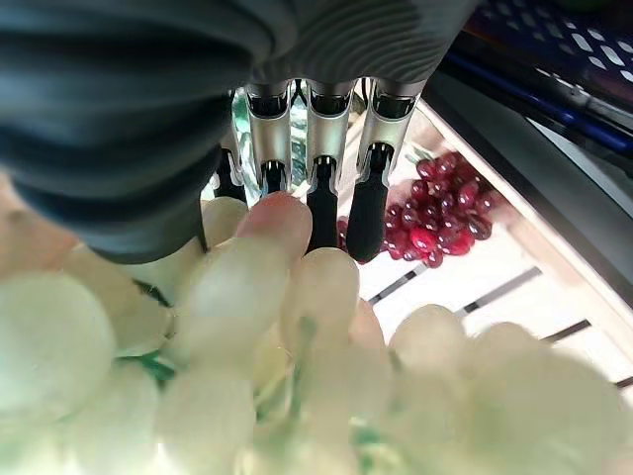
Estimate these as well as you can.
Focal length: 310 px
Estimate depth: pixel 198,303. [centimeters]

7.0 cm.

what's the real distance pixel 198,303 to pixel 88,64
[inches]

1.9 in.

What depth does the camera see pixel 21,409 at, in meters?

0.062 m.

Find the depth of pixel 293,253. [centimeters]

7.9 cm.

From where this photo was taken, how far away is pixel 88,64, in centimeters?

4.0 cm.

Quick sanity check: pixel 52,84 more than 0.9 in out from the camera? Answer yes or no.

Yes.

